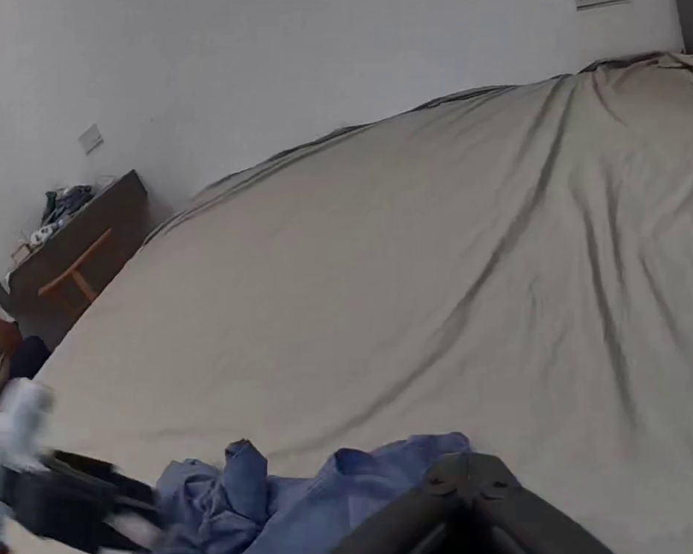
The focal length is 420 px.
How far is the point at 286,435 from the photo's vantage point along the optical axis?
0.433 metres

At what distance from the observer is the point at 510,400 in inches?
13.22

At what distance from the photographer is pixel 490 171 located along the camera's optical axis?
2.348 feet

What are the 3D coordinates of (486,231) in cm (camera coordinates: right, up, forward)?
(19.5, 6.6, 56.8)

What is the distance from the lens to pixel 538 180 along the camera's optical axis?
0.614 m

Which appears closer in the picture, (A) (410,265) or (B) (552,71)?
(A) (410,265)

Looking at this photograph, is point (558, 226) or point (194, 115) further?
point (194, 115)

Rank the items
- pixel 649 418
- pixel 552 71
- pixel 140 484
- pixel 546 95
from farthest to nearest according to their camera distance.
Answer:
pixel 552 71 → pixel 546 95 → pixel 140 484 → pixel 649 418

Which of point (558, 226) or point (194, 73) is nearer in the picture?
point (558, 226)

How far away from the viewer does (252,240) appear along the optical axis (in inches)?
38.06

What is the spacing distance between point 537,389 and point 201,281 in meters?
0.767

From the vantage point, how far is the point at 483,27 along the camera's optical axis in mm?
1134

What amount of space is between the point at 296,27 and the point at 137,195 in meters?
1.092

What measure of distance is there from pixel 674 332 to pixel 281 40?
58.13 inches

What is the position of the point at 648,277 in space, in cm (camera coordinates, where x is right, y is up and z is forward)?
(31.2, 0.1, 35.8)

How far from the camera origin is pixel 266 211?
43.05 inches

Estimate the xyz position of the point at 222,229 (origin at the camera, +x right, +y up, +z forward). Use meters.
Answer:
(-0.349, 0.130, 1.163)

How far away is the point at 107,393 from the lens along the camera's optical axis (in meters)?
0.723

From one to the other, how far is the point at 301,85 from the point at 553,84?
86.4 centimetres

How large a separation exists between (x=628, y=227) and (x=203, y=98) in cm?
160.6

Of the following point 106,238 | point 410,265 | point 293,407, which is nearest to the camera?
point 293,407

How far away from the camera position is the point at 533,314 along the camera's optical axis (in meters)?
0.402

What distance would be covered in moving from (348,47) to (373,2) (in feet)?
0.573
